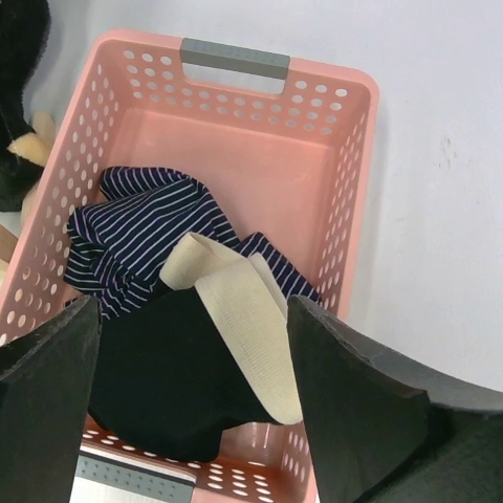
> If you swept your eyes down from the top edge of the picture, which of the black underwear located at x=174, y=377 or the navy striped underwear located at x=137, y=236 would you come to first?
the navy striped underwear
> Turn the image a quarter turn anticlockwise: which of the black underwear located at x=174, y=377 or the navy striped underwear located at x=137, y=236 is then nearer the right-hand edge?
the black underwear
